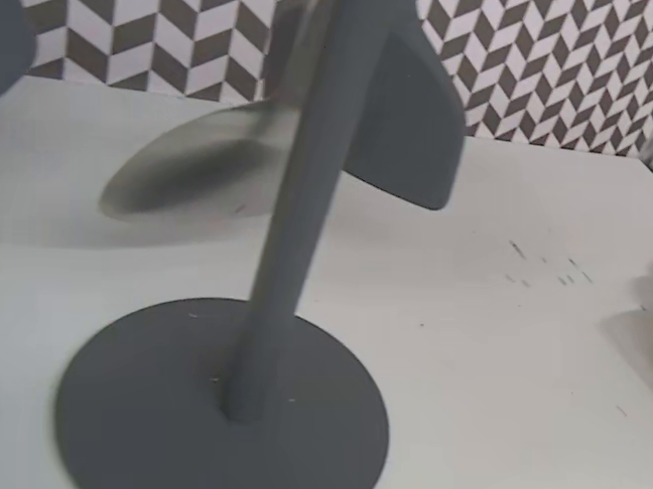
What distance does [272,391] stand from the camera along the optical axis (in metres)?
0.35

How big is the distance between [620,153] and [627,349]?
38.7 centimetres

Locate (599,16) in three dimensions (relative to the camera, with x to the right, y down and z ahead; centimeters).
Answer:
(27.8, -21.7, 64.8)

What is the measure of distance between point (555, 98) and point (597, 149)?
0.372 feet

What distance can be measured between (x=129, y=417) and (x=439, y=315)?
7.84 inches

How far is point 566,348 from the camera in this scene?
45.0cm

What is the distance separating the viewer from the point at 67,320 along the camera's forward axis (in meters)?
0.36

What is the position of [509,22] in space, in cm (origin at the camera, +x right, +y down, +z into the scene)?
(17.6, -19.5, 62.1)

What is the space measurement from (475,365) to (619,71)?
0.45 metres

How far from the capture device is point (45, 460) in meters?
0.30

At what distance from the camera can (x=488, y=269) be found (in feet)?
1.64

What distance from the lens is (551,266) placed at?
530 mm

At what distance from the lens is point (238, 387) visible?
1.060ft

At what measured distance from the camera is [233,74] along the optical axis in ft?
1.88

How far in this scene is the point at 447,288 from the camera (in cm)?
46.5

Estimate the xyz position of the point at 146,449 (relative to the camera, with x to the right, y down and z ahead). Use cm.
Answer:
(-7.0, 8.3, 31.2)
